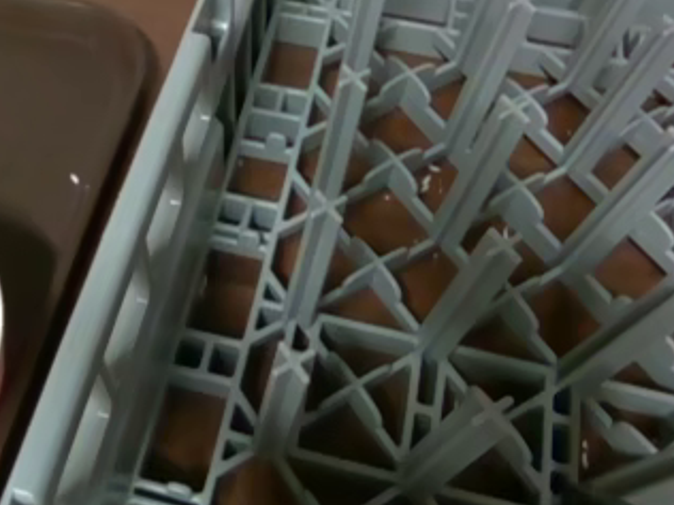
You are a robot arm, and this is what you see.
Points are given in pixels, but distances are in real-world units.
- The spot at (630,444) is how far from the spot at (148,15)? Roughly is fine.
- 31 cm
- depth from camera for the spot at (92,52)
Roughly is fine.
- 35 cm
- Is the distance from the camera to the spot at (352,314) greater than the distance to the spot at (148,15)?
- no
